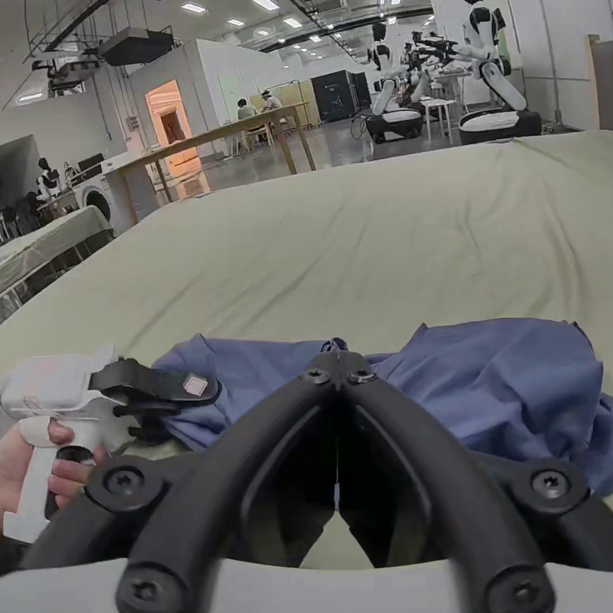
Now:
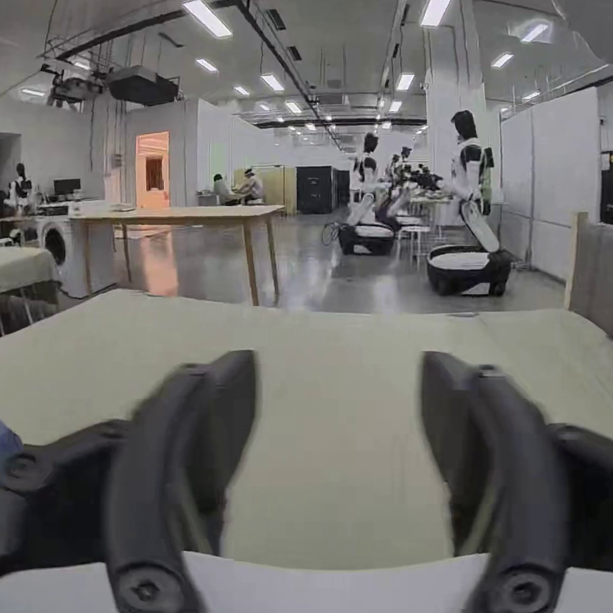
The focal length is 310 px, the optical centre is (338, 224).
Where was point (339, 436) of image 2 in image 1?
[405, 222]
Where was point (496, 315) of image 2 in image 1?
[533, 138]
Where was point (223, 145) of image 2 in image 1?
[232, 76]
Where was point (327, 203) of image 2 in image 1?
[349, 108]
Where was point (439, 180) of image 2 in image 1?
[454, 44]
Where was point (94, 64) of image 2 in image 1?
[83, 44]
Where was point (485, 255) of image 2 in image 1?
[514, 113]
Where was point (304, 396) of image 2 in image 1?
[365, 207]
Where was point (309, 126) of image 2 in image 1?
[314, 38]
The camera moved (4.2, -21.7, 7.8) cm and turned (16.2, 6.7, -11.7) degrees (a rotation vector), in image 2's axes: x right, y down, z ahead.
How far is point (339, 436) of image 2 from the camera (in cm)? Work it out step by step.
Same point in image 1: (405, 222)
Lens distortion: too large to triangulate
Estimated depth ≈ 49.6 cm
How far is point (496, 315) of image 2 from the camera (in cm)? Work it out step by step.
Same point in image 1: (533, 138)
Lens distortion: too large to triangulate
Estimated depth ≈ 100.7 cm
